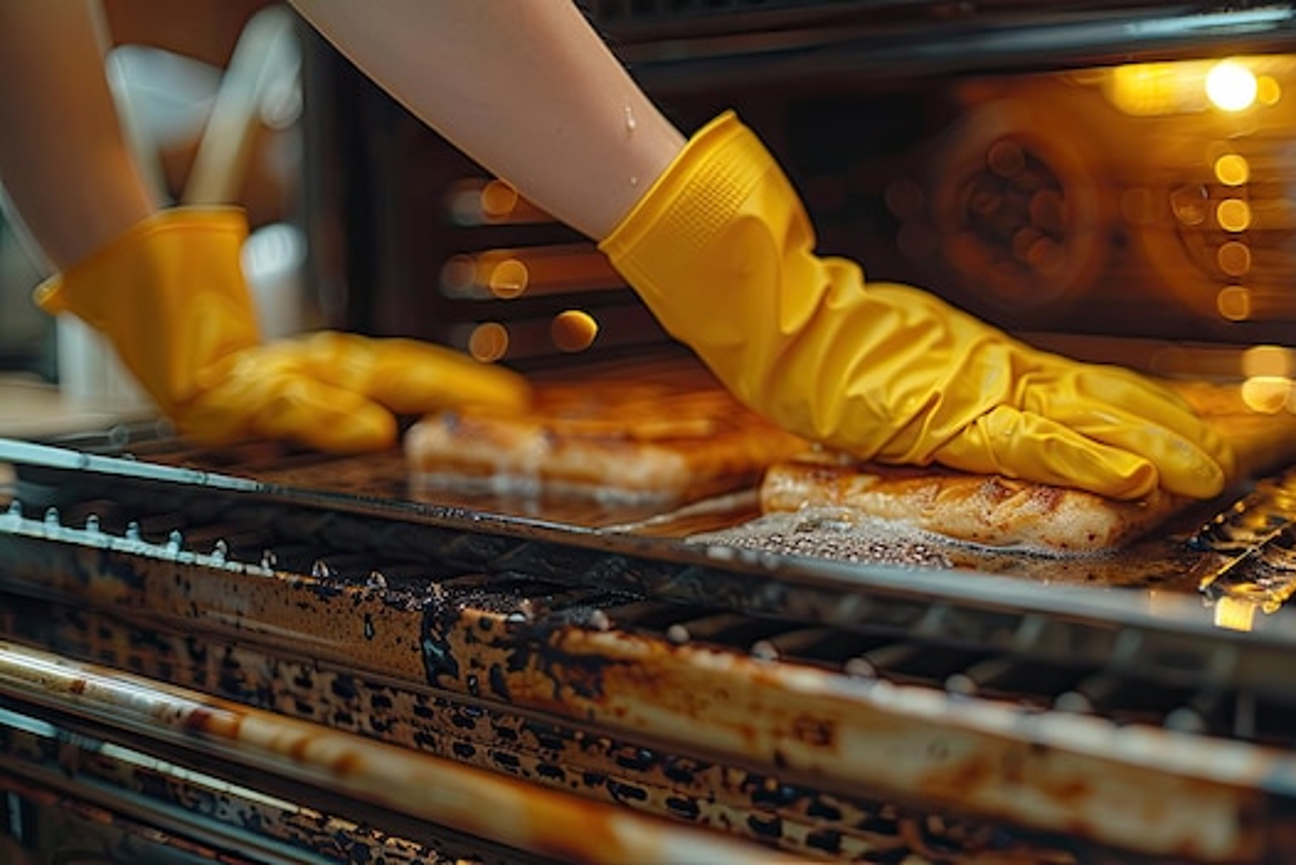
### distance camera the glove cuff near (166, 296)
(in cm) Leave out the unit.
108.5

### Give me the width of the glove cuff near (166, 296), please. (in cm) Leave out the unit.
9.9

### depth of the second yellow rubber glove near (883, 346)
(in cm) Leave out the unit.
90.4

